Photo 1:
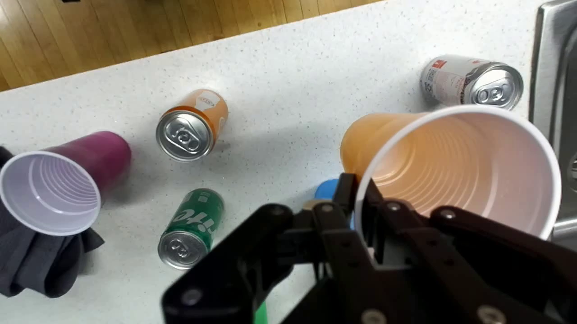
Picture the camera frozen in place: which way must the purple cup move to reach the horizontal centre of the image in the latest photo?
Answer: Right
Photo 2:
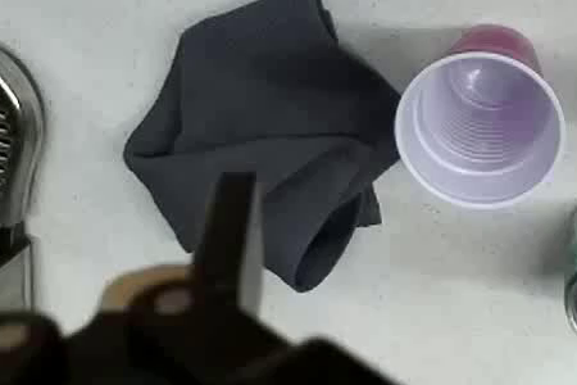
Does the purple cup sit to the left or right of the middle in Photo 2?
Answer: Right
